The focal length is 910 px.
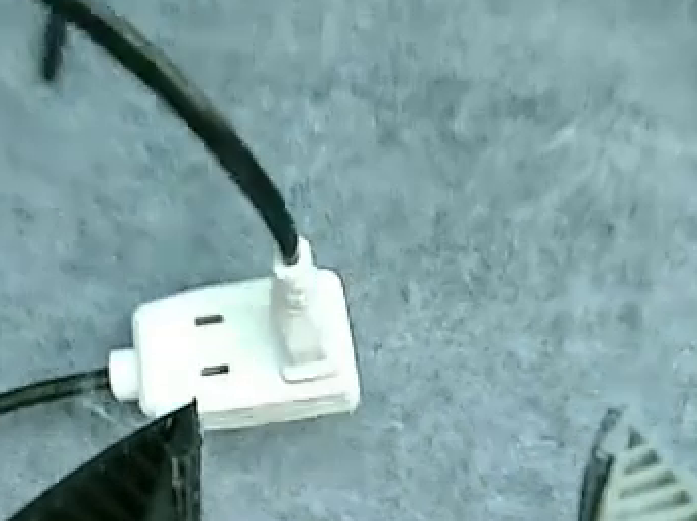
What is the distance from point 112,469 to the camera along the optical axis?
0.112 m

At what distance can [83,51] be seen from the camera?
19.7 cm

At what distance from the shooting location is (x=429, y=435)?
239 millimetres

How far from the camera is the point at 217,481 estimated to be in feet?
0.775

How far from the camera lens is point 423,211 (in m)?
0.219

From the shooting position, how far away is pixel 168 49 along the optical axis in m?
0.199

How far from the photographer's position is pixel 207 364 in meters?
0.201

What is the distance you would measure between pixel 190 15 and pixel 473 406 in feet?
0.391

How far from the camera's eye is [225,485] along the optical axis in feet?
0.777

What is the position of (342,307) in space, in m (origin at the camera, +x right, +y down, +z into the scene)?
(-0.001, 0.010, 0.201)

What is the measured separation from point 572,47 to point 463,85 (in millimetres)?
25

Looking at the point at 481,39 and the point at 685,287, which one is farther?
the point at 685,287

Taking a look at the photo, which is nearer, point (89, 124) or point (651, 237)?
point (89, 124)

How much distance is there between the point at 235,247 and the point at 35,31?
0.065 m

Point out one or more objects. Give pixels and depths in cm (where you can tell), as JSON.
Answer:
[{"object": "white rectangular plastic outlet socket", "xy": [243, 356], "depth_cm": 20.1}, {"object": "black cable", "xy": [154, 79]}]

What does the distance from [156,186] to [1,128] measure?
0.037 metres

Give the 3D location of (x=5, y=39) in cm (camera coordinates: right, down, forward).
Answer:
(-7.4, -4.8, 19.4)
